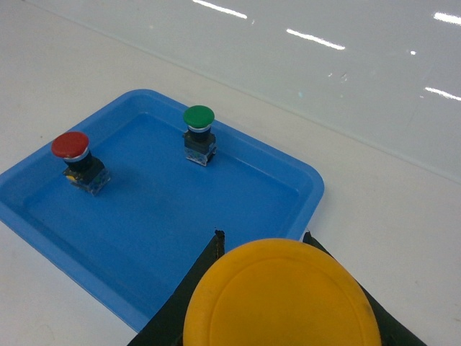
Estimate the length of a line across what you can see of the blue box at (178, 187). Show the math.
Physical size ≈ 27.0 cm
Edge pixels: (57, 267), (253, 139)
Size in pixels = √((253 − 57)² + (267 − 139)²) = 234 px
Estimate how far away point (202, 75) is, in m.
0.547
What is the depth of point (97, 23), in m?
0.630
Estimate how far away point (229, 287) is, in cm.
6.5
